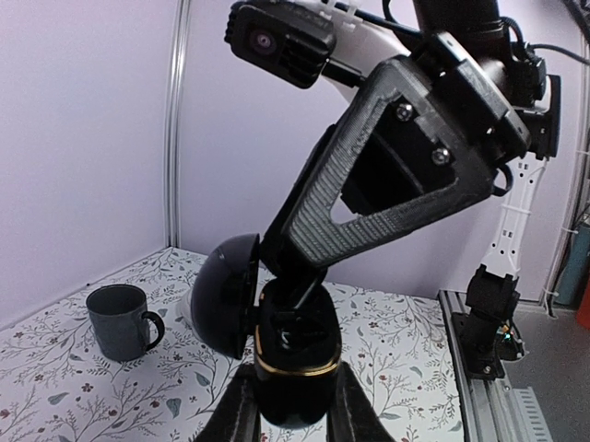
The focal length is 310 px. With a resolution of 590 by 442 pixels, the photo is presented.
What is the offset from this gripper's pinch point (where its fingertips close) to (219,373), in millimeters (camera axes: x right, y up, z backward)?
(-101, -165, -297)

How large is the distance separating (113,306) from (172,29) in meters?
0.71

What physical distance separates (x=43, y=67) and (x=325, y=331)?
25.12 inches

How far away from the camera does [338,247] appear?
91 mm

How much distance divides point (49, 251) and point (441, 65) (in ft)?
2.19

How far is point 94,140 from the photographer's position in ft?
1.85

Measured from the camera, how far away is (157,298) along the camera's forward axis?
0.56 meters

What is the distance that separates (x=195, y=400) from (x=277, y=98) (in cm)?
62.7

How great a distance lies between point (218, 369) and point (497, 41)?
469 mm

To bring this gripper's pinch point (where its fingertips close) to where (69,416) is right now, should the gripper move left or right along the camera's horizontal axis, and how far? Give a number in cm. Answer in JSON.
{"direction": "left", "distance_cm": 26.7}

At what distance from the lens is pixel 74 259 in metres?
0.55

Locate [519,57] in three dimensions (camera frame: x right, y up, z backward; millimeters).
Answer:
(154, 109, -156)

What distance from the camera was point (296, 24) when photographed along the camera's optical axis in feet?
0.41

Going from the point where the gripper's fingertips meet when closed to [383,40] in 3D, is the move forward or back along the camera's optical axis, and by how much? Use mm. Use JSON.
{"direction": "forward", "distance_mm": 37}

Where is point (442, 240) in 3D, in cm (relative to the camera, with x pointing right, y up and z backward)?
(34.2, -5.4, -65.7)

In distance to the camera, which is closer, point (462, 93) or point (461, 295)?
point (462, 93)

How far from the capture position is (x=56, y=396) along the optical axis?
278 mm

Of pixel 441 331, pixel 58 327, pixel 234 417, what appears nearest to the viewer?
pixel 234 417

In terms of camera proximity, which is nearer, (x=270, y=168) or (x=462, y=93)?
(x=462, y=93)

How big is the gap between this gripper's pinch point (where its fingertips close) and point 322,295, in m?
0.03

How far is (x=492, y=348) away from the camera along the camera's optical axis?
43.6 centimetres

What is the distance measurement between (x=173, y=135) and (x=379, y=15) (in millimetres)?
597

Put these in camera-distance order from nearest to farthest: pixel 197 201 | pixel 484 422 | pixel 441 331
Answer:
pixel 484 422 < pixel 441 331 < pixel 197 201

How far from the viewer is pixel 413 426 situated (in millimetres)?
307

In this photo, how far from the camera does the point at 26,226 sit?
0.43m

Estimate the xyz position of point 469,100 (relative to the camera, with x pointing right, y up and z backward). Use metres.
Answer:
(0.070, 0.046, -0.105)

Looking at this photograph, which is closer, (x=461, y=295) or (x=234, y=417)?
(x=234, y=417)
